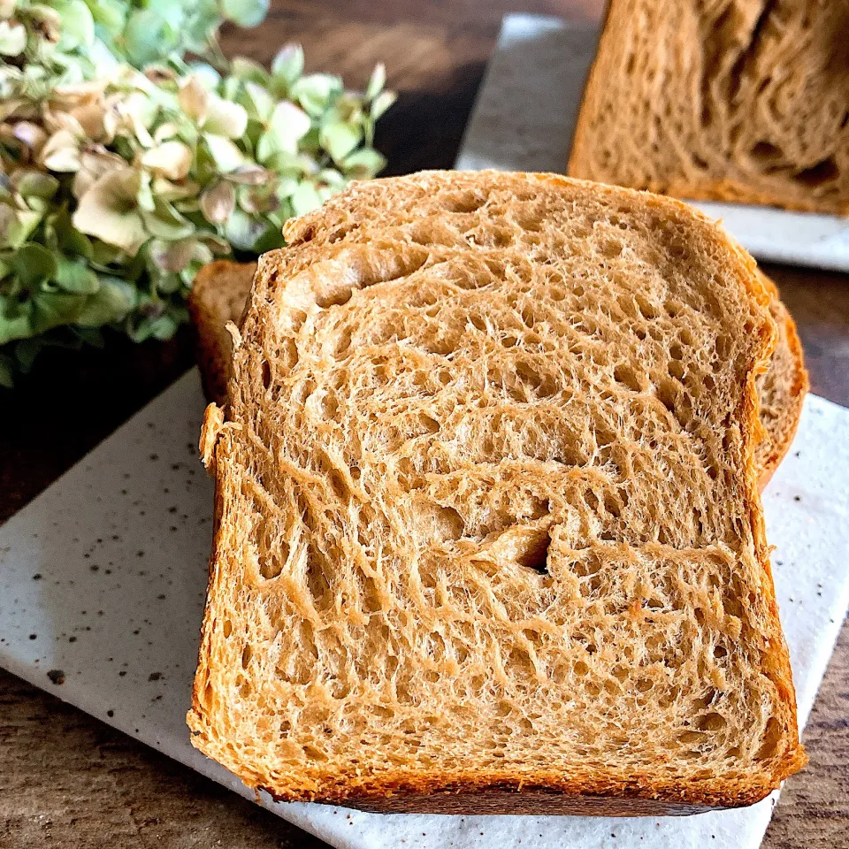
width across the loaf of bread located at [497, 508]:
11.7 centimetres
the pale green petal located at [113, 211] span across:
1.8 centimetres
3D dist the loaf of bread located at [497, 508] to the pale green petal located at [113, 211]:
11.7 centimetres
depth of the loaf of bread located at [497, 508]:
27.9 centimetres
